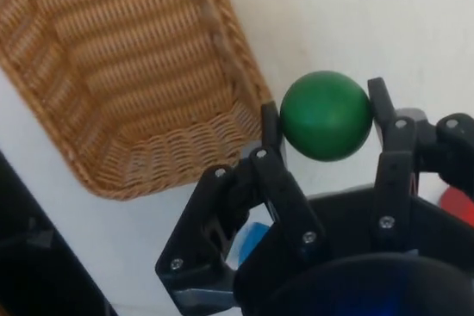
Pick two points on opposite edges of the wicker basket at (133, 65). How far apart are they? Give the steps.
Physical span ≈ 19.6 cm
Edge pixels: (15, 86), (265, 86)
Span in pixels = 265 - 15 = 250 px
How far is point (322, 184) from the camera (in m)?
0.55
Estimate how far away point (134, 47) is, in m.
0.44
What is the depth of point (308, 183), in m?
0.55
